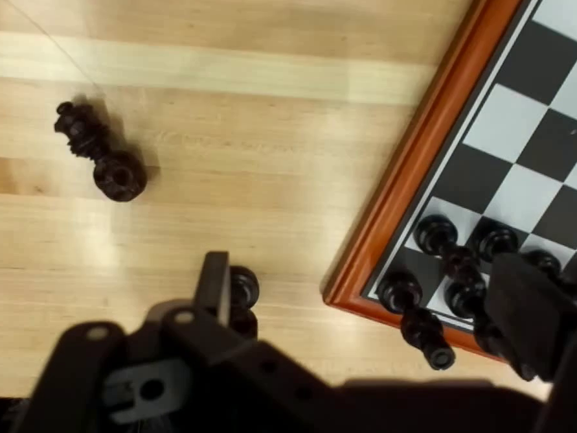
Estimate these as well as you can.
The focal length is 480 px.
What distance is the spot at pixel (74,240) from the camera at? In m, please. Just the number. 0.34
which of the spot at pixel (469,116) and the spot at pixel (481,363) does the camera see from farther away spot at pixel (481,363)
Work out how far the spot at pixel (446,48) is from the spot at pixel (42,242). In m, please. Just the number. 0.31
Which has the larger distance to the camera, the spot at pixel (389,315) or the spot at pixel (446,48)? spot at pixel (389,315)
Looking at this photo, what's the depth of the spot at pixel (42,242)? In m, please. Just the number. 0.34
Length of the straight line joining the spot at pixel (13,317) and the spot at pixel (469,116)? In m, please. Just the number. 0.36
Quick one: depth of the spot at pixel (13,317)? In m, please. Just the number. 0.36
